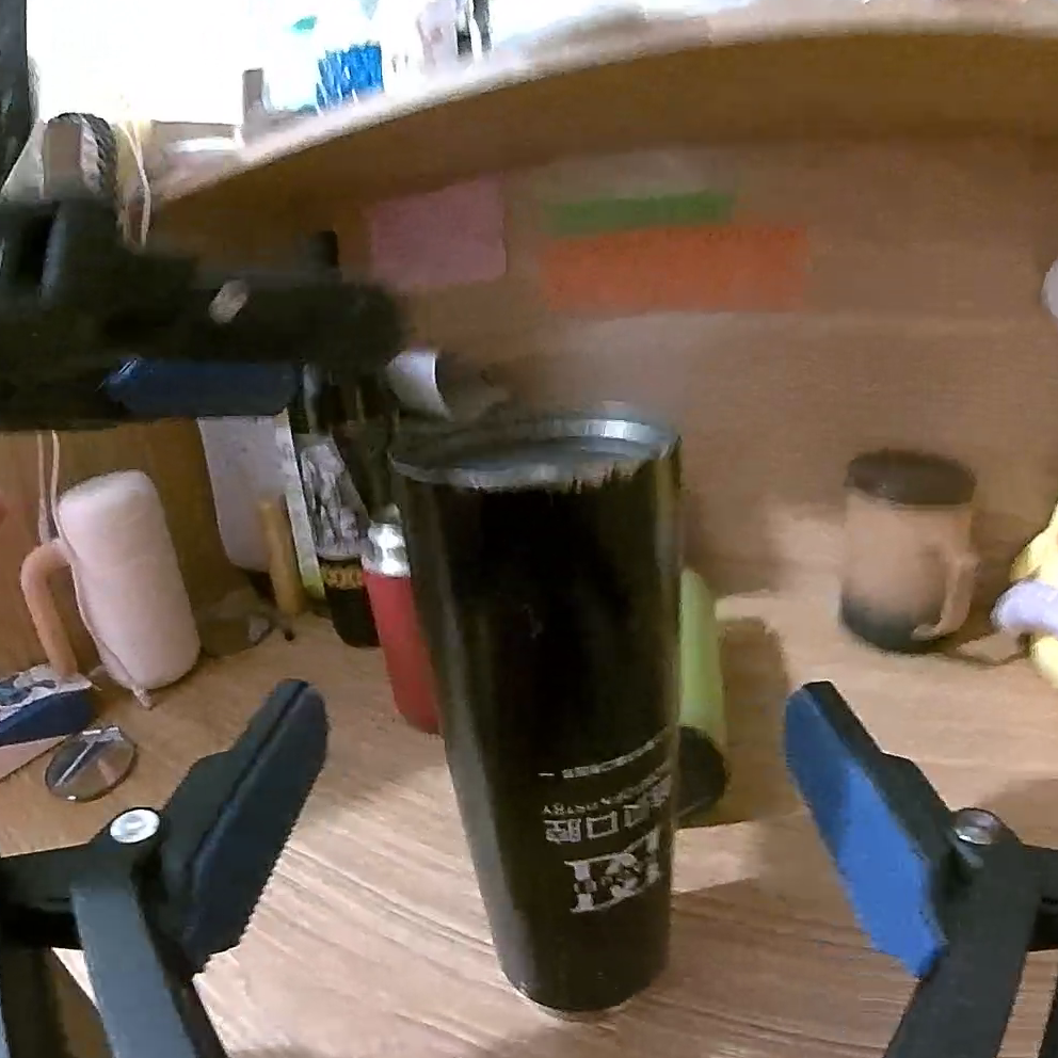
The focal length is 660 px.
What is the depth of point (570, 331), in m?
0.521
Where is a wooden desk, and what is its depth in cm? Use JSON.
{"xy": [405, 1039], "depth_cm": 18.7}
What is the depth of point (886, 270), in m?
0.391
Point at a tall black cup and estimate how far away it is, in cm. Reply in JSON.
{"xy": [565, 719], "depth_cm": 13.6}
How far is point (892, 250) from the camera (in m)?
0.384
